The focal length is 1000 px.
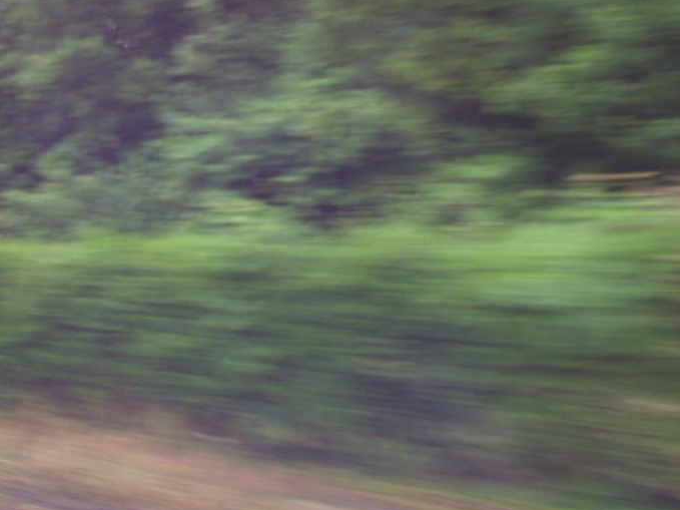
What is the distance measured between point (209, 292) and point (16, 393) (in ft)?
7.13

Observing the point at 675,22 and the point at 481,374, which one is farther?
the point at 675,22

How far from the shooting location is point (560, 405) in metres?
4.95

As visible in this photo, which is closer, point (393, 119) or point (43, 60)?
point (393, 119)

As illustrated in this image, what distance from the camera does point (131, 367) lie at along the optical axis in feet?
21.5

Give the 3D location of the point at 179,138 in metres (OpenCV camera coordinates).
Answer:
(-2.31, -1.64, 14.33)

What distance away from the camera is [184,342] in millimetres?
6093

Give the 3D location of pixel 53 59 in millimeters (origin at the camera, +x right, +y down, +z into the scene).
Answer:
(-4797, -3210, 16296)

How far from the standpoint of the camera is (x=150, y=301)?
6.21m

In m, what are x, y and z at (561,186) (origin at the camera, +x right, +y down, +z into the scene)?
(2.33, -0.72, 11.66)

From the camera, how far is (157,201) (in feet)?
49.9

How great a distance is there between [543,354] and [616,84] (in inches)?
236

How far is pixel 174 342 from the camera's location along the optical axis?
610 centimetres

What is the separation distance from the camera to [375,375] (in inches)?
216

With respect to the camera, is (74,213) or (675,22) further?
(74,213)

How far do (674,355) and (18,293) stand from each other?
4.32 m

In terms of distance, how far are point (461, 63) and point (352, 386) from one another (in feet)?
21.3

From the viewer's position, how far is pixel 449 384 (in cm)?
524

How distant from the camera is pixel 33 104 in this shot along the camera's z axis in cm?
1650

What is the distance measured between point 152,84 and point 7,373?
10.1 metres

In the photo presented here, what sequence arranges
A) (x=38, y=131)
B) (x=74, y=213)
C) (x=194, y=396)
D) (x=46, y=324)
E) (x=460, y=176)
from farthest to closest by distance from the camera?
(x=38, y=131) > (x=74, y=213) > (x=460, y=176) > (x=46, y=324) > (x=194, y=396)

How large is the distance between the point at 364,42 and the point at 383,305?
7.22 metres

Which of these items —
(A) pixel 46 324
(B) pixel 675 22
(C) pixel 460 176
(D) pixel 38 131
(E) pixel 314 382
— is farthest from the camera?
(D) pixel 38 131
